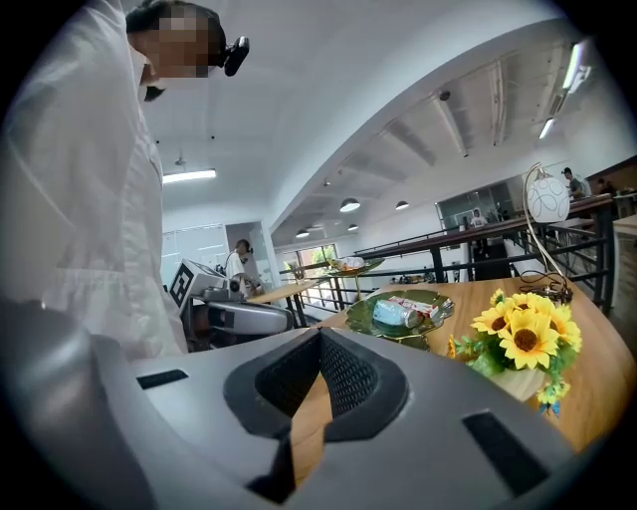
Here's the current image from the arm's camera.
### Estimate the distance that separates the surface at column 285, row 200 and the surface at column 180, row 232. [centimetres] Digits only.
249.0

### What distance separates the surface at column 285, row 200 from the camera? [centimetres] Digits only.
279.7

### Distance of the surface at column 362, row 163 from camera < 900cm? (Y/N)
Y.

